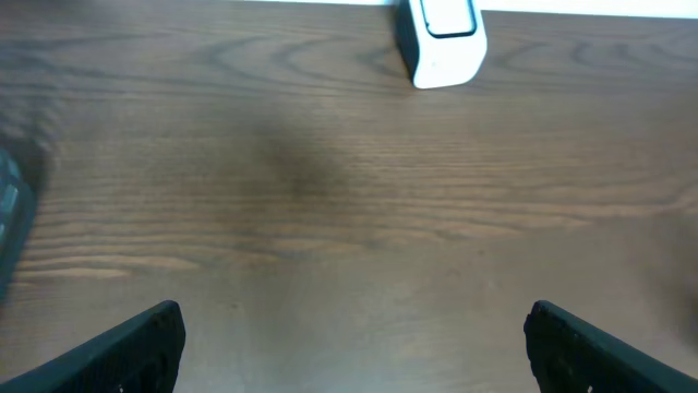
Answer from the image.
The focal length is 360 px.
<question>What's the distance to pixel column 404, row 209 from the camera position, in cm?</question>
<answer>about 39.3 centimeters</answer>
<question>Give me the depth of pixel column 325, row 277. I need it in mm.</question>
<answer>about 351 millimeters</answer>
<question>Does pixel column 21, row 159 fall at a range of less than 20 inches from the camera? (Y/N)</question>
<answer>Y</answer>
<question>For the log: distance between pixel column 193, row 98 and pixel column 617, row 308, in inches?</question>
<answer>about 20.9 inches</answer>
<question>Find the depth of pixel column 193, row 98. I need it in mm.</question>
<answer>about 403 millimeters</answer>
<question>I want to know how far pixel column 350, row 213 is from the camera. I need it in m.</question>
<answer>about 0.381 meters</answer>
